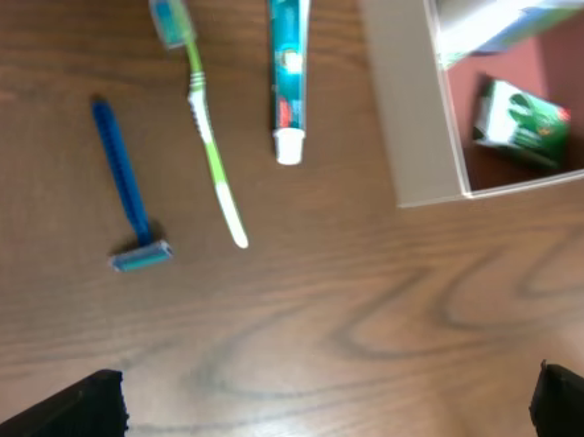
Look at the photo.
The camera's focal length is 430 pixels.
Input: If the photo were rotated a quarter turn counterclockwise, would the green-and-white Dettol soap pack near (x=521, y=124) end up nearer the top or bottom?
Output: top
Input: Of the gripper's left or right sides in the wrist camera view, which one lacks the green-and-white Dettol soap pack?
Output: left
